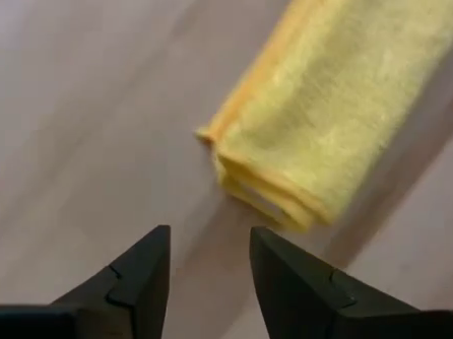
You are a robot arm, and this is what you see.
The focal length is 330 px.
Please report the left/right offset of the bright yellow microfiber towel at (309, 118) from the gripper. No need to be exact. The sideways correction needed to align the end effector with the bright yellow microfiber towel at (309, 118) is 4cm to the right.
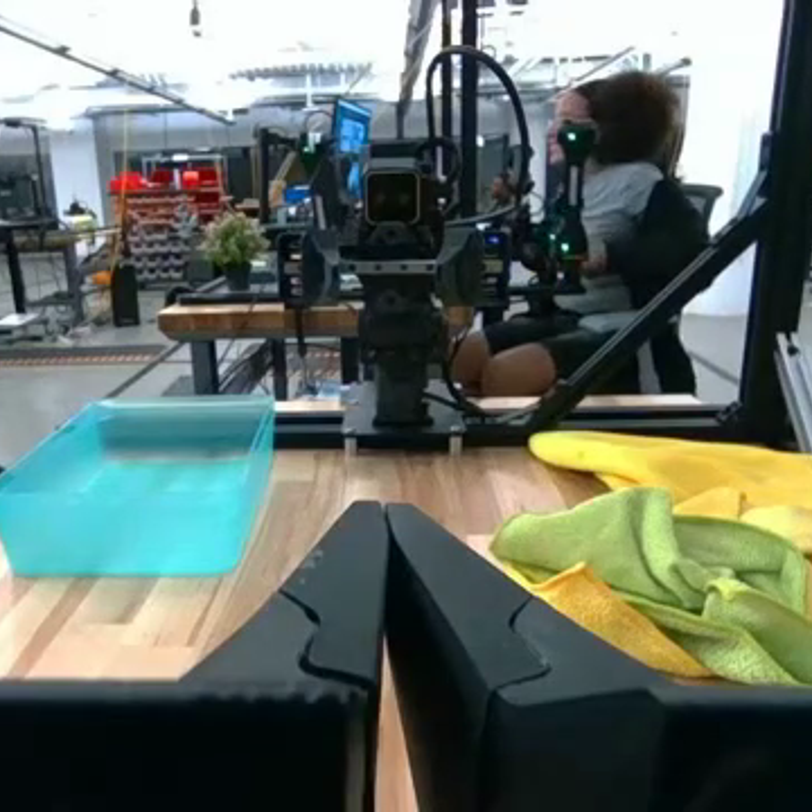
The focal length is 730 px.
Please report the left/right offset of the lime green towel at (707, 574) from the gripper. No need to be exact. The sideways correction needed to align the end effector with the lime green towel at (707, 574) is 21cm to the right.
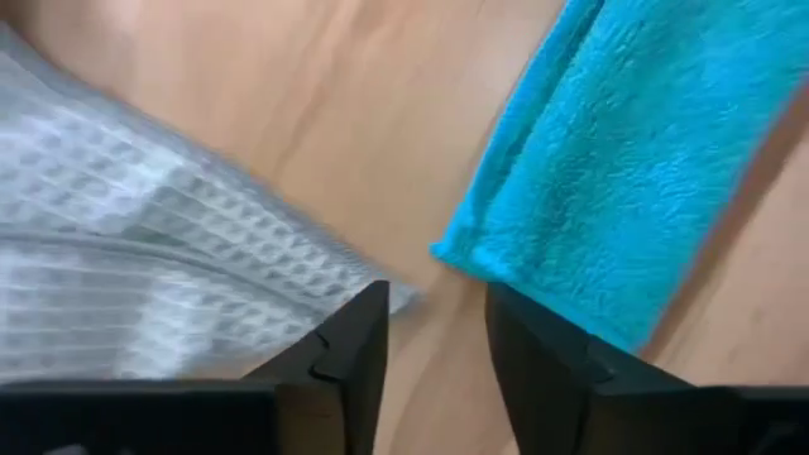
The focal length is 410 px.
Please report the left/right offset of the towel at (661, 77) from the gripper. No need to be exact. The sideways correction needed to align the end effector with the towel at (661, 77) is 7cm to the right.
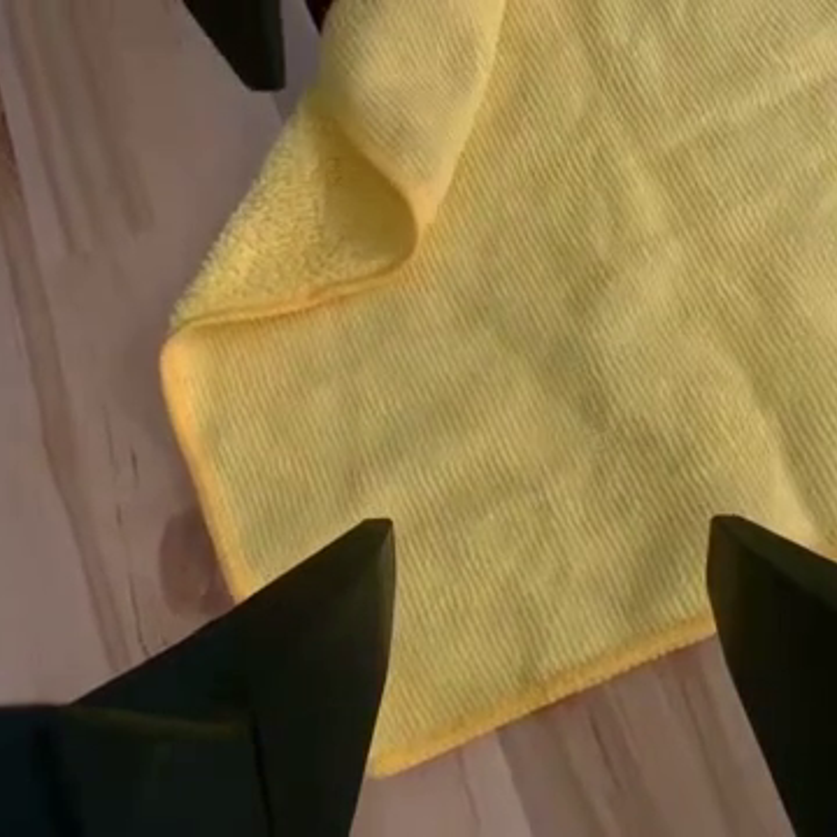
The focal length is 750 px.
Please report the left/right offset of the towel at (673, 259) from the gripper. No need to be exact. The sideways correction needed to align the end effector with the towel at (673, 259) is 4cm to the right.
